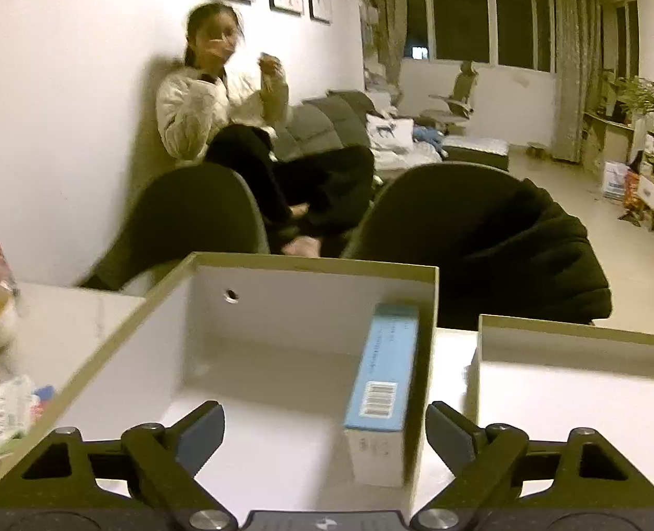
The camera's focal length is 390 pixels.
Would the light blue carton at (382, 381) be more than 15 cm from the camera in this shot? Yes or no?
Yes
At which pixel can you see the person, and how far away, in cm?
(217, 107), 108.7 cm
